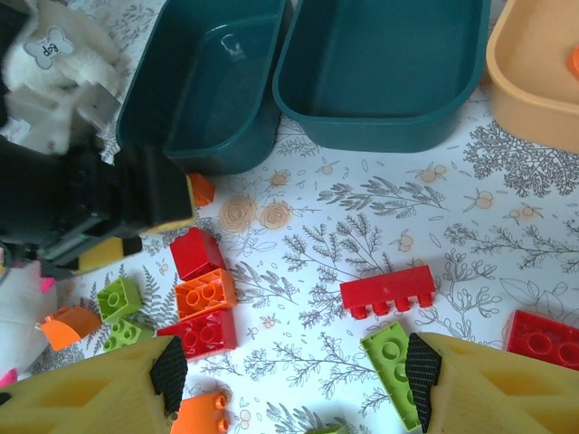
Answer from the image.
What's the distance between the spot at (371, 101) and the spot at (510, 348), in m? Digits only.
0.237

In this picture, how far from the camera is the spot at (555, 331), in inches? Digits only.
8.4

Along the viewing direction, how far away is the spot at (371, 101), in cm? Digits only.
34.1

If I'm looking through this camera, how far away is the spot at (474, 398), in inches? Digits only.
2.5

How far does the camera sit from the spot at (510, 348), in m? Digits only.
0.216

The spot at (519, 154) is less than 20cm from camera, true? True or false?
False.

